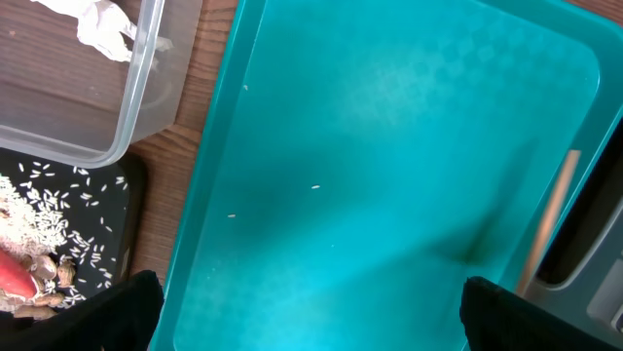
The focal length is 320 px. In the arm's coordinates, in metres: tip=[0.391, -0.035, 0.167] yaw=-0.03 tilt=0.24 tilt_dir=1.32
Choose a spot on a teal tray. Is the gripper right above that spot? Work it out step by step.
Teal tray: at (412, 103)
Going straight down, the gripper lands at: (300, 173)
Gap right in the picture ≈ 0.088 m
Gap up in the picture ≈ 0.056 m
Picture right, in the arm's axes = (cos(yaw), sin(yaw)) = (cos(-0.03), sin(-0.03)) = (1.000, -0.030)
Picture up, in the arm's axes = (-sin(yaw), cos(yaw)) = (0.030, 1.000)
Move = gap right × picture right + gap up × picture up = 0.088 × (1.000, -0.030) + 0.056 × (0.030, 1.000) = (0.090, 0.053) m
Target = tip + move = (0.391, -0.035) + (0.090, 0.053) = (0.481, 0.018) m
Distance to move = √(0.090² + 0.053²) = 0.104 m
Lined up (within 0.02 m)? 0.104 ≥ 0.02, so no
